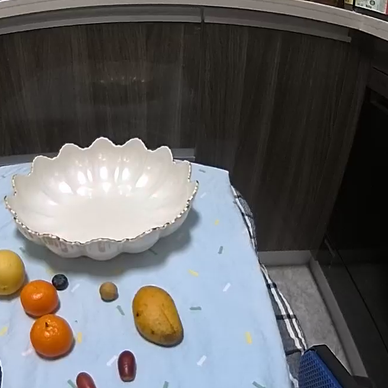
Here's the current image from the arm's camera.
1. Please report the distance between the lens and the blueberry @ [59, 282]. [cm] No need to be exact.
Somewhere near 45 cm.
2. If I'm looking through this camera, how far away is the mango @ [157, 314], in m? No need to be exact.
I'd estimate 0.39 m.
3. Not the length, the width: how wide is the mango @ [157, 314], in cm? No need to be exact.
The mango @ [157, 314]: about 5 cm.
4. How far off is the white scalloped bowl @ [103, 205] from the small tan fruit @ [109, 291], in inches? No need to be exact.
Somewhere around 8 in.
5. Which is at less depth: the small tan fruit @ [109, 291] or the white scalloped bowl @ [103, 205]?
Should be the small tan fruit.
